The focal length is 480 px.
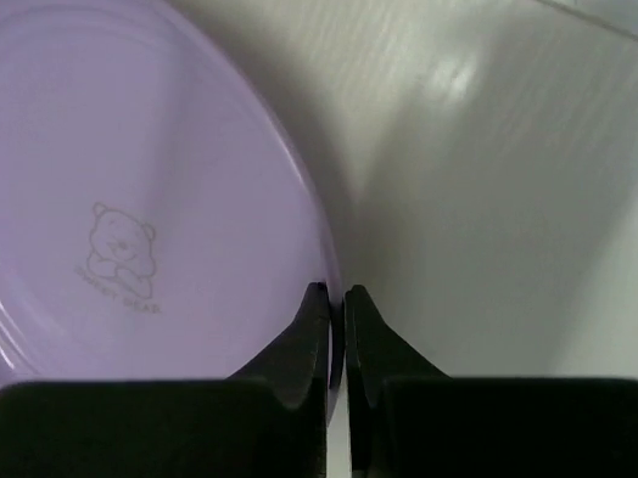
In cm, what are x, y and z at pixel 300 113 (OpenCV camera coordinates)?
(-0.6, -3.7, 14.2)

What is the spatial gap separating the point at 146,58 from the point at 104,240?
0.225 ft

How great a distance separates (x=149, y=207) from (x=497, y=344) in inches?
4.79

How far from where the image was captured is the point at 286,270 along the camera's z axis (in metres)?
0.150

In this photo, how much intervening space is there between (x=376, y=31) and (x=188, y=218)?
83 mm

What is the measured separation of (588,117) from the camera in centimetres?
11.6

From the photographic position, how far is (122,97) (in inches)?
5.96

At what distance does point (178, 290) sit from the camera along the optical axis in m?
0.172

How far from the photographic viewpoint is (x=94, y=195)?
0.171 metres

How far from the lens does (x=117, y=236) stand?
174mm

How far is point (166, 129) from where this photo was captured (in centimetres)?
15.0

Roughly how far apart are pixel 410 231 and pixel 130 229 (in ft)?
0.318

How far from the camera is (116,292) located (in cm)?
18.3

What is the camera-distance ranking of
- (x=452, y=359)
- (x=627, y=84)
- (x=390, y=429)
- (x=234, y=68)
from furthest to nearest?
(x=452, y=359), (x=234, y=68), (x=627, y=84), (x=390, y=429)

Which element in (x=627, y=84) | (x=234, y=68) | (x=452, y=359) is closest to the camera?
(x=627, y=84)

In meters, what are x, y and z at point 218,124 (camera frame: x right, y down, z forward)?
(-0.030, -0.034, 0.143)

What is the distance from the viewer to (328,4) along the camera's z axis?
5.06 inches

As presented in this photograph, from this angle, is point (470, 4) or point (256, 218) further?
point (256, 218)

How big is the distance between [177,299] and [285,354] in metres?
0.094

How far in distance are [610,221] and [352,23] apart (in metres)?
0.088

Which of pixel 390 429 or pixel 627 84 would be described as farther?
pixel 627 84

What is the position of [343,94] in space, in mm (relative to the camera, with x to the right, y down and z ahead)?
(7, -41, 136)

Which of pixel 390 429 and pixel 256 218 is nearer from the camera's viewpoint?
pixel 390 429
